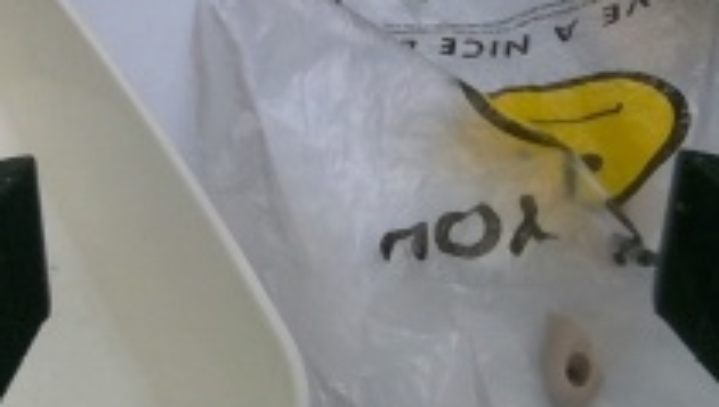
### which is nearer, the surface at (371,159) or the surface at (631,367)
the surface at (631,367)

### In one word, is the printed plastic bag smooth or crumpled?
Crumpled

### Please report the distance between the lens and the surface at (46,388). No need to be exact.
230 mm

### Given the surface at (700,94) and the tub wall located at (196,302), return the one farther from the camera.
the surface at (700,94)

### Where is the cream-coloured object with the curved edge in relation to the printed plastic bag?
The cream-coloured object is to the left of the printed plastic bag.

### Compare the surface at (275,35) with the surface at (392,381): which one is closer to the camera?
the surface at (392,381)

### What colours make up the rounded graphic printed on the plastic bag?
The graphic is yellow with a dark outline and dark details.

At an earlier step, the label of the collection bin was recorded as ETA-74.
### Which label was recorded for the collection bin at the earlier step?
ETA-74

